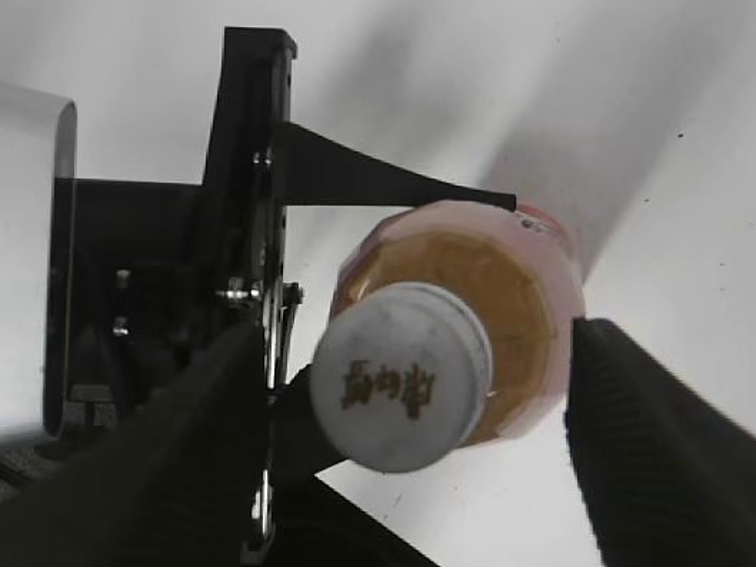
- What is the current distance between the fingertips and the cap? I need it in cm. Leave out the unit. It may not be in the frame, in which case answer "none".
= 0.6
